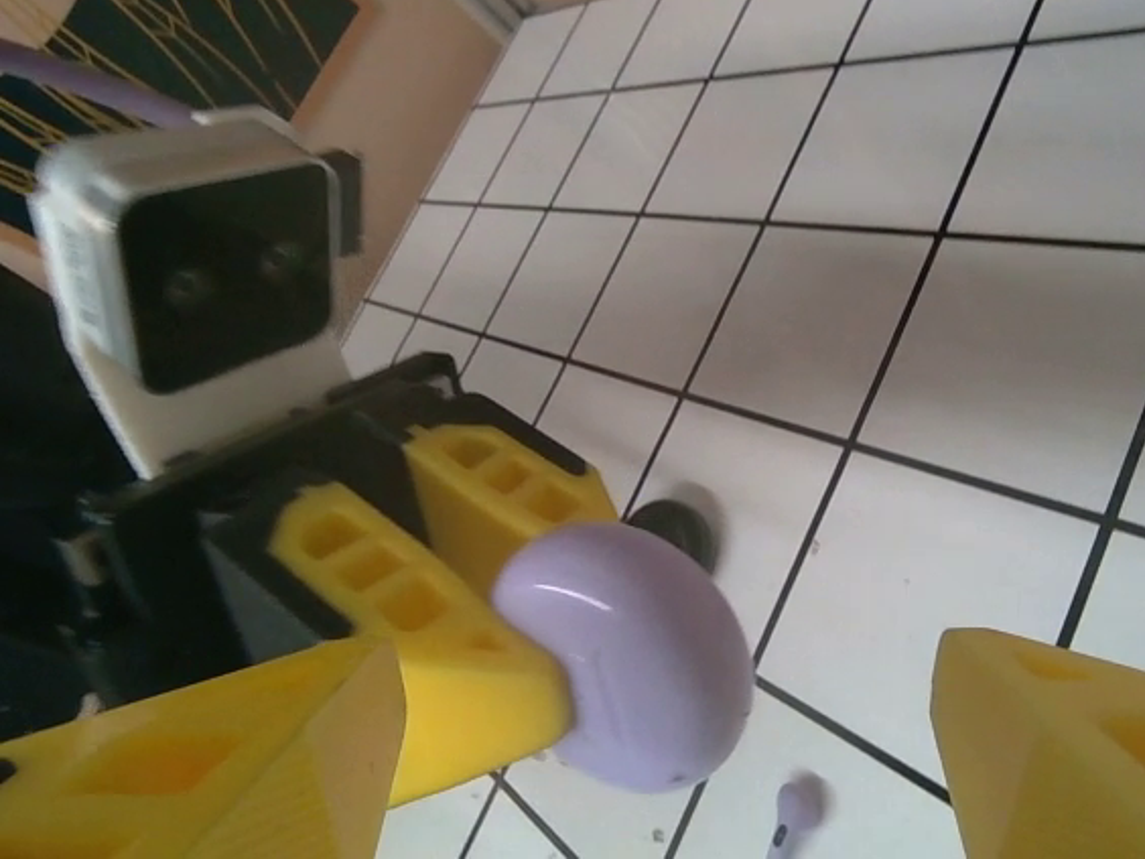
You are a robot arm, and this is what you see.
Prompt: Give an estimate of the overall length of the lilac charging case at (638, 624). Roughly is fine. Tell me briefly.
Response: The longest side of the lilac charging case at (638, 624) is approximately 45 millimeters.

Prompt: Where along the depth axis is the lilac charging case at (638, 624), counting from the camera? Roughly is fine. Tell me briefly.
Response: The distance between the lens and the lilac charging case at (638, 624) is 122 millimeters.

Prompt: Ignore everything else; how wide is the lilac charging case at (638, 624)? Roughly is fine. Tell me briefly.
Response: The lilac charging case at (638, 624) is approximately 28 millimeters in width.

